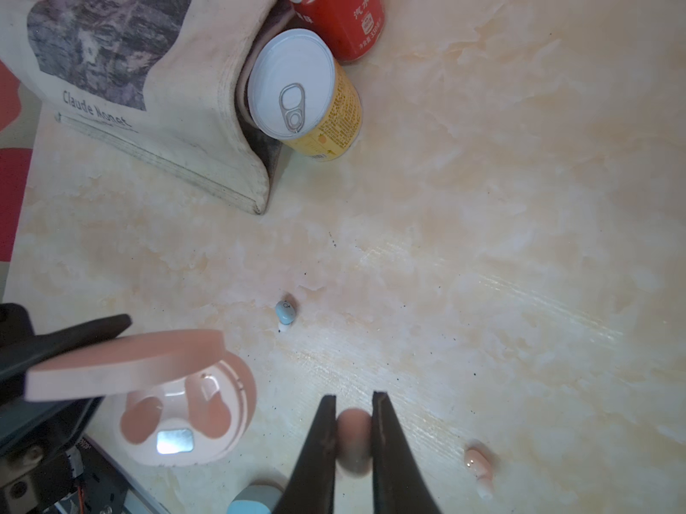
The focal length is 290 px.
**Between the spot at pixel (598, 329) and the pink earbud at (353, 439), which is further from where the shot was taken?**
the spot at pixel (598, 329)

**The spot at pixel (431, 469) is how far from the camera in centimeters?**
approximately 23.9 cm

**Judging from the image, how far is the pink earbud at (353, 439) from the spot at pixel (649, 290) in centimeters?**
approximately 22.7 cm

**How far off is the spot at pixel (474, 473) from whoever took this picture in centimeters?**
approximately 22.4 cm

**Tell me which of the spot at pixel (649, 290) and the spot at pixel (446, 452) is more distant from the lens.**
the spot at pixel (446, 452)

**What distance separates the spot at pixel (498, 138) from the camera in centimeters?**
approximately 21.6 cm

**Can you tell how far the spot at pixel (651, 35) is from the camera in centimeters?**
approximately 18.2 cm

